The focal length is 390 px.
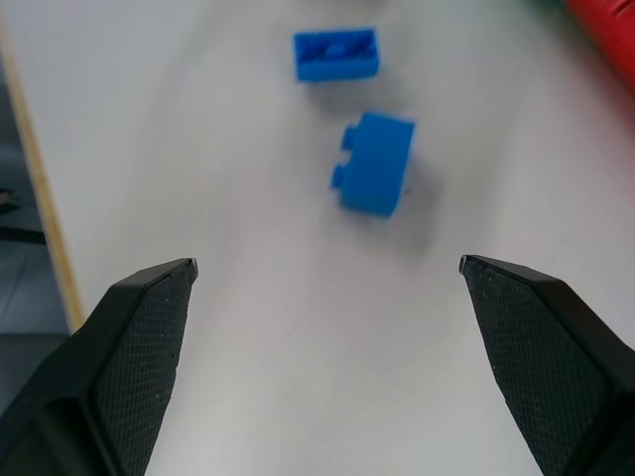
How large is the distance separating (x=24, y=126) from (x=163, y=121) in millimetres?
55

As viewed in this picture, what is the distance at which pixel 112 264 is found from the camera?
0.497 feet

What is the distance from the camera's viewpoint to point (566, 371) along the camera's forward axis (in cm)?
6.5

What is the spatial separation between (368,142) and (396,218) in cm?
3.1

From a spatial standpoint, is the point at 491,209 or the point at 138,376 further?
the point at 491,209

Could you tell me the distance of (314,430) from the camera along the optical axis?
0.131m

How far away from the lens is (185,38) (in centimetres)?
17.9

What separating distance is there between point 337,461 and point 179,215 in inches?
4.19

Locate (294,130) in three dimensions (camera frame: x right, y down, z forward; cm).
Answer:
(-0.8, -4.4, 16.4)

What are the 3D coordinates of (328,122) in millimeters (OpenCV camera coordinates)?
(7, -48, 164)

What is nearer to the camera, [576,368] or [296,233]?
[576,368]

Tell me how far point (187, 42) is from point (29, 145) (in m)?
0.080

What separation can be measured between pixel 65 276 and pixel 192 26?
0.406ft

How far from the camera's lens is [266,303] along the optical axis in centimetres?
14.3

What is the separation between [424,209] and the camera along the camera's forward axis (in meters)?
0.152

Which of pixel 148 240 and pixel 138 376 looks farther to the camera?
pixel 148 240

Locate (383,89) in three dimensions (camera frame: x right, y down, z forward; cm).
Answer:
(3.0, -6.3, 16.7)

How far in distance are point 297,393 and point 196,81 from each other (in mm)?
136

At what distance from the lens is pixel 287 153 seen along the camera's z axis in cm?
16.1

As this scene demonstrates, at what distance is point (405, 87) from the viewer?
16.7 centimetres

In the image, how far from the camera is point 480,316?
0.096m
